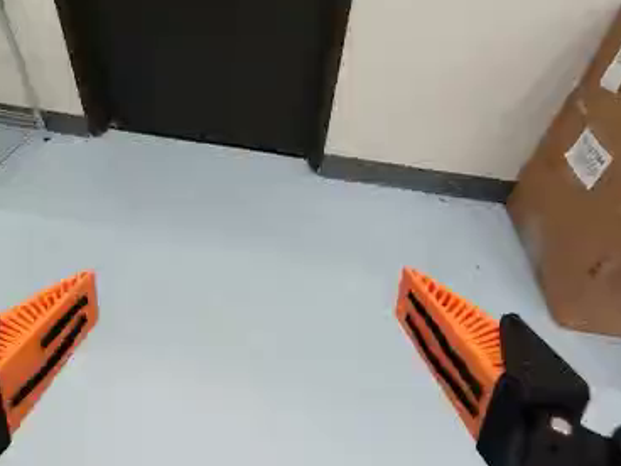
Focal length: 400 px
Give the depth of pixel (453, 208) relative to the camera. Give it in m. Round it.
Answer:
Around 1.46 metres
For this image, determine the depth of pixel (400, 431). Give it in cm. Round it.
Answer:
Around 93 centimetres
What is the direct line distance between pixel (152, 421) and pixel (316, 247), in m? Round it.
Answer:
Around 0.64 metres
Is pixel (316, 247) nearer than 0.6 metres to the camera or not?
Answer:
No
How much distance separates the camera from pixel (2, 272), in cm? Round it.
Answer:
Around 100 centimetres
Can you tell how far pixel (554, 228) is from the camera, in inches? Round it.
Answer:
Around 47 inches
